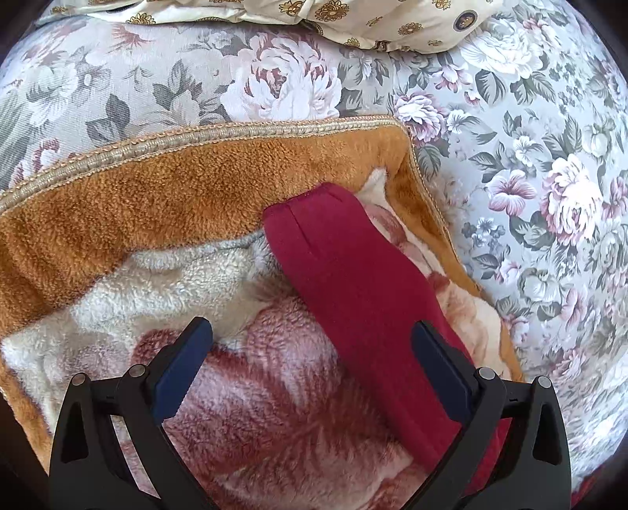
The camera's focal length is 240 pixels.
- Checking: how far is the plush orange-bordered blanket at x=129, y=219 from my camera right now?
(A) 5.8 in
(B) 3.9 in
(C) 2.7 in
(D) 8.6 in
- B
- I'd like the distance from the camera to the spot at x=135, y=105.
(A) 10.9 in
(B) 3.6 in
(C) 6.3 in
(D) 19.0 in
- B
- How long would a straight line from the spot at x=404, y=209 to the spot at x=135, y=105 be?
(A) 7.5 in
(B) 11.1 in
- B
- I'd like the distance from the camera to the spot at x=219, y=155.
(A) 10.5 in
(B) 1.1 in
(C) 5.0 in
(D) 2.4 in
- C
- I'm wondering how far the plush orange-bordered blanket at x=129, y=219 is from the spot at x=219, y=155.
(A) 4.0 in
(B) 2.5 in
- B
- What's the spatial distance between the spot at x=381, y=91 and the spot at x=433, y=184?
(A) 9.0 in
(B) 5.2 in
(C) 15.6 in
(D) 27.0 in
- B
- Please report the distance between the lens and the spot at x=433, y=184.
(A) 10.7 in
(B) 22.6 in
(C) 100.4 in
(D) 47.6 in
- A
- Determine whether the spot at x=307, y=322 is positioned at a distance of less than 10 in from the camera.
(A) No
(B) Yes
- B
